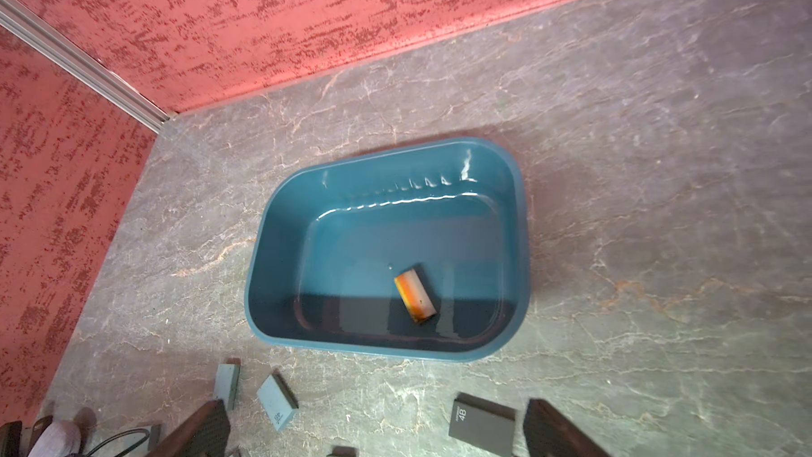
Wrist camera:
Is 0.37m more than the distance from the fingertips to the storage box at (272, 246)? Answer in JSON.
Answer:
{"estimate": true}
